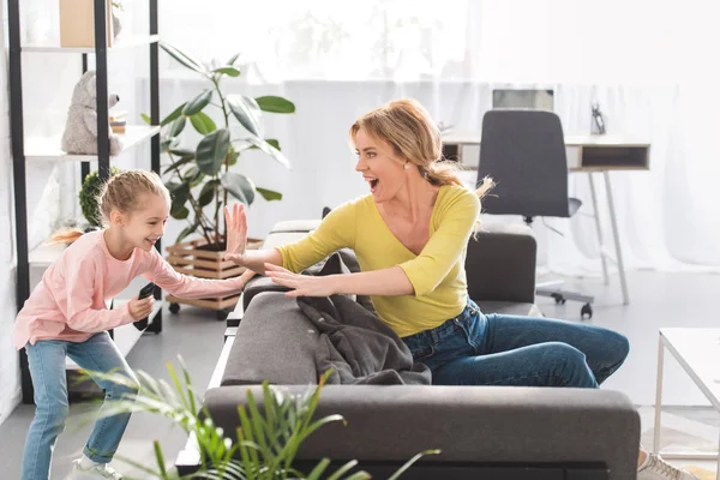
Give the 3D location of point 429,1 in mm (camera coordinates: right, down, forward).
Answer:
(341, -1177, 5375)

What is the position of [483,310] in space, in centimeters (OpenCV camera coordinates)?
(36, 21, 321)

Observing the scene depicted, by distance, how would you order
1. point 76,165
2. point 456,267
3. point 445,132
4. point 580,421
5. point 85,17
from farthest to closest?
1. point 445,132
2. point 76,165
3. point 85,17
4. point 456,267
5. point 580,421

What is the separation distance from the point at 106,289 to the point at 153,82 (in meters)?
1.86

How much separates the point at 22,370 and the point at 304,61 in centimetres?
248

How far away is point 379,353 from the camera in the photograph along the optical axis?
229cm

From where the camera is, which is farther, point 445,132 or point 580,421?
point 445,132

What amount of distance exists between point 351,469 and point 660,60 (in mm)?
4215

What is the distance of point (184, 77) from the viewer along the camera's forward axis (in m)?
5.43

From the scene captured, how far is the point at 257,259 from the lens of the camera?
2652 millimetres

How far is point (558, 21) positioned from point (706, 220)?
132cm

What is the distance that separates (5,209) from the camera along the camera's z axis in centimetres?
333

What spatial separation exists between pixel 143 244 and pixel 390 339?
668mm

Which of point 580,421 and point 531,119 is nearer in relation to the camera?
point 580,421

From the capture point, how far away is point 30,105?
11.7 feet

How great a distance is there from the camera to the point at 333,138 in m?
5.58

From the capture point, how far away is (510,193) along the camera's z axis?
15.2ft

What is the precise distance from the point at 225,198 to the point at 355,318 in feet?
7.34

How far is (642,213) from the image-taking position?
5.72 meters

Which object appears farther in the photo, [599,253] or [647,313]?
[599,253]

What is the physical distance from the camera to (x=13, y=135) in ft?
11.0

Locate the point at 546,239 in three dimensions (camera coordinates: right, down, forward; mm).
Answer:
(978, -3, 5699)

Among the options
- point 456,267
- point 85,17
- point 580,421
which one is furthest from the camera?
point 85,17
